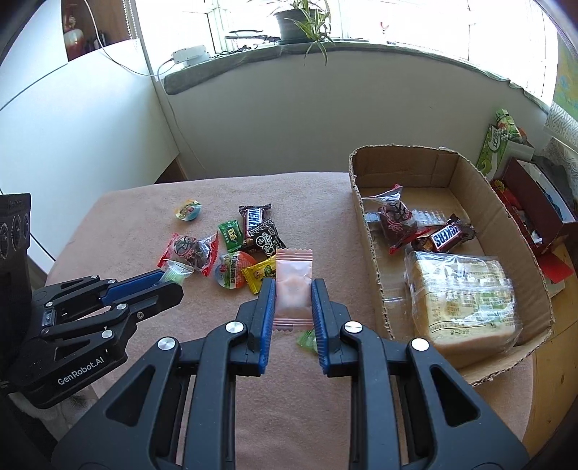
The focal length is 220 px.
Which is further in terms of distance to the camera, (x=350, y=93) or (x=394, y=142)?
(x=394, y=142)

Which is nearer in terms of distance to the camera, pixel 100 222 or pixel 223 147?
pixel 100 222

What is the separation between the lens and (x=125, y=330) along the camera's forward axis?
0.296 ft

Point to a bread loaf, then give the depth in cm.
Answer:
(465, 300), 13.1 cm

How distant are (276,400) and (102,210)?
1.689ft

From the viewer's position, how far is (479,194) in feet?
0.66

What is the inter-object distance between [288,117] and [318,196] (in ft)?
1.51

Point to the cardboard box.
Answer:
(504, 213)

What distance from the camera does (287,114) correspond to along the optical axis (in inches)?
24.74

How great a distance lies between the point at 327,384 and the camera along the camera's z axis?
144 mm

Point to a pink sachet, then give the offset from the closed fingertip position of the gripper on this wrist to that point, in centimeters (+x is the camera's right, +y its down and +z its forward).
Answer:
(293, 286), offset (0.1, -0.4, -0.7)

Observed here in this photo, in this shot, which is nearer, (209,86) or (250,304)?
(250,304)

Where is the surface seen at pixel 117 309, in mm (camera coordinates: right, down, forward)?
(-104, 49, 97)

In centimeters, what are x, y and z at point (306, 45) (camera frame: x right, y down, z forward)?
(4.5, -50.2, 46.1)

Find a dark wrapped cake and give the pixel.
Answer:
[395,217]

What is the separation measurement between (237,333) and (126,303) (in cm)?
9.2

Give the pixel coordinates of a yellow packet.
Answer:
(261, 273)

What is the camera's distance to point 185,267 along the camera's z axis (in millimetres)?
155

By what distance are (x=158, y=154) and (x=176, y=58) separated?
0.36m

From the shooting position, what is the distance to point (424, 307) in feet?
0.46

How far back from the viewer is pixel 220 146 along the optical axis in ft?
2.42

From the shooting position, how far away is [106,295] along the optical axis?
11.6 centimetres
